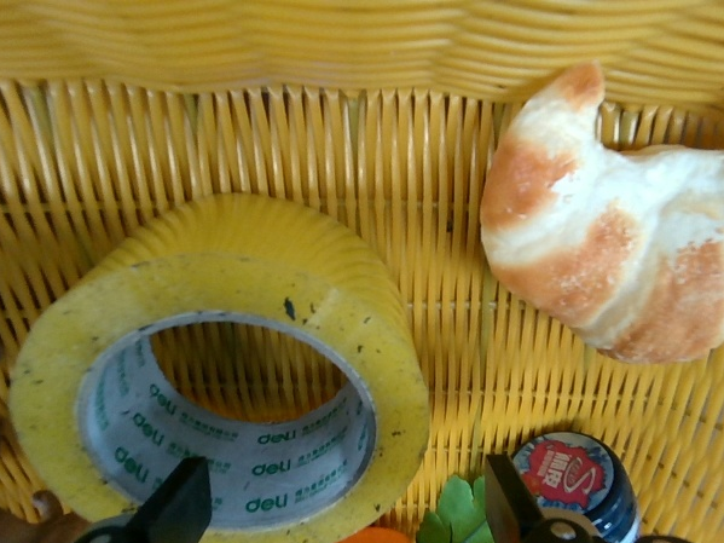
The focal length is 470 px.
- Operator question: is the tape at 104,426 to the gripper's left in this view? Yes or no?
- yes
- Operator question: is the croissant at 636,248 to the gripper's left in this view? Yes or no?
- no
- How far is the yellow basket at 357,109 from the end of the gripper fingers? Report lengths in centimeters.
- 11.7 centimeters in a straight line.
